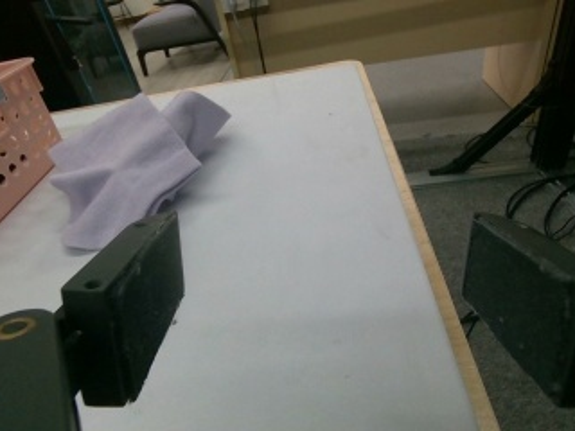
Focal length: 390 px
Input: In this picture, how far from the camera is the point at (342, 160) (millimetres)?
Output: It's roughly 259mm from the lens.
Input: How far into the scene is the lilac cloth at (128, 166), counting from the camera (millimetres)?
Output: It's about 243mm away.
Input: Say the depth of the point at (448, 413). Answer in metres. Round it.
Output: The point at (448, 413) sits about 0.12m away.
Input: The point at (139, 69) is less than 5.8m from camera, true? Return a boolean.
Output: true
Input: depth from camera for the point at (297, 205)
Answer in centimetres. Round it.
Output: 23cm from the camera.
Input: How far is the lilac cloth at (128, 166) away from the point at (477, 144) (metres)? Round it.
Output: That's roughly 1.34m.
